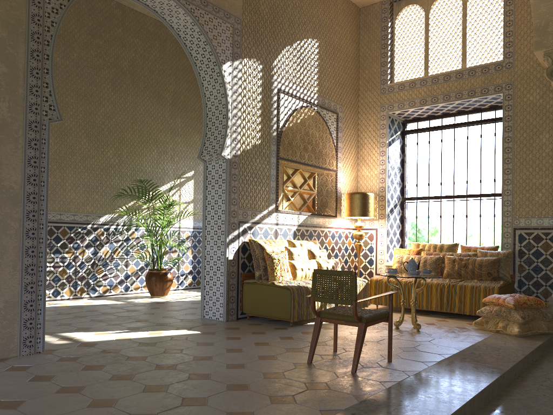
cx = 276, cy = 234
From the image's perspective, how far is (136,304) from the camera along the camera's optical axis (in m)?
11.3

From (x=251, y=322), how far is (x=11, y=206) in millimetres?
4623

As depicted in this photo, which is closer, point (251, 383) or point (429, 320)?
point (251, 383)

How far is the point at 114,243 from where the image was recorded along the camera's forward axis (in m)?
13.0

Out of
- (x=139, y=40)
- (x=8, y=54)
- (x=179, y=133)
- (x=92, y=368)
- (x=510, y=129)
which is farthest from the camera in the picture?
(x=179, y=133)

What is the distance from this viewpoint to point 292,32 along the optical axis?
423 inches

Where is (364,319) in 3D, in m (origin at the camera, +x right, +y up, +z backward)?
(1.08, -1.04, -5.84)

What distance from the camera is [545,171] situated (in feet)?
33.5

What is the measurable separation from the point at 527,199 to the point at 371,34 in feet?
19.6

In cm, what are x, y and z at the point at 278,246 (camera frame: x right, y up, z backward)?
(4, -25, -971)

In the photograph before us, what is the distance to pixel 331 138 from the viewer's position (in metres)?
12.0

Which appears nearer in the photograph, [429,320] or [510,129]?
[429,320]

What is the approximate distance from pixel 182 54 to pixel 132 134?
3280mm

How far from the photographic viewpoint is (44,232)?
6.40 metres

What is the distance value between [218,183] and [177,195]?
5.68m

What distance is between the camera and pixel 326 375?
5545 millimetres

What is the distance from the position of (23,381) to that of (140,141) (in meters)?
9.52

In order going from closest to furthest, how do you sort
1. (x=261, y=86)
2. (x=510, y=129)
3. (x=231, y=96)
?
(x=231, y=96) < (x=261, y=86) < (x=510, y=129)

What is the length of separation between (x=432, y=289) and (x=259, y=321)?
3888mm

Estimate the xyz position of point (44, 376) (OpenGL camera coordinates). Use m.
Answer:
(-2.57, -1.58, -5.30)

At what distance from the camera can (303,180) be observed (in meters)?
11.6

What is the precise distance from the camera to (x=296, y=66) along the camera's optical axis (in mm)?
10842

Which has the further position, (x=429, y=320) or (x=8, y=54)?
(x=429, y=320)
